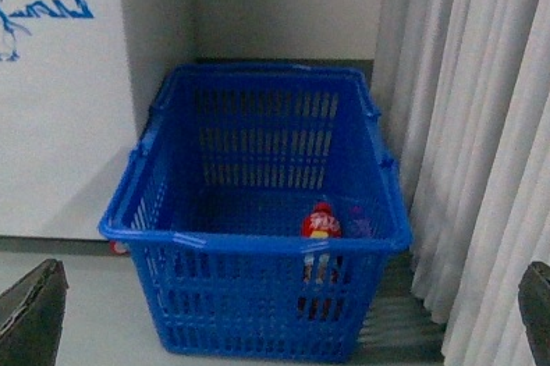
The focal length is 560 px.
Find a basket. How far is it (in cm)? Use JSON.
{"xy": [242, 295], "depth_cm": 67.7}
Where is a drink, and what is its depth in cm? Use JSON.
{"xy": [320, 221], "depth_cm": 84.1}
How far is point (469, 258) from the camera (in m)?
0.65
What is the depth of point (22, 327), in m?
0.08
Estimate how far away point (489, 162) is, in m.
0.60
